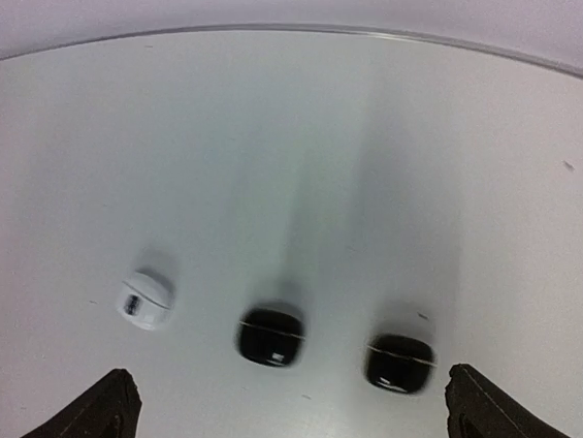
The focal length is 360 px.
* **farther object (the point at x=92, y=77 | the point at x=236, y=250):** the point at x=92, y=77
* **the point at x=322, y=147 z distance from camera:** 33.5 centimetres
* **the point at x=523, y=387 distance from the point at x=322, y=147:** 29.1 centimetres
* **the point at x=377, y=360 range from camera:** 25.3 centimetres
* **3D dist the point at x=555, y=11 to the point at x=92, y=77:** 60.3 centimetres
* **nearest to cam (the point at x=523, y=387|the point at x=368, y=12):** the point at x=523, y=387
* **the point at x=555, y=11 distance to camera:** 26.3 centimetres
